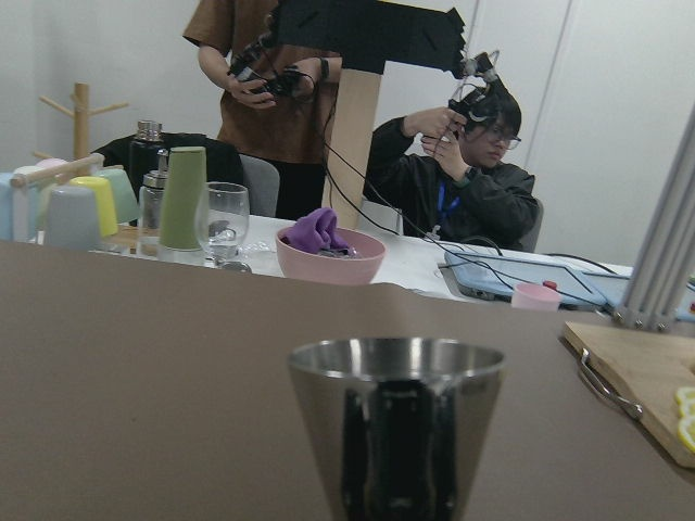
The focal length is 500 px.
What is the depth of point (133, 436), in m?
0.344
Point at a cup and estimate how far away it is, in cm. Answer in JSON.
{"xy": [396, 409], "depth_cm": 13.2}
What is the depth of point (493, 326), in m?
0.551
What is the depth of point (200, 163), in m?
0.716
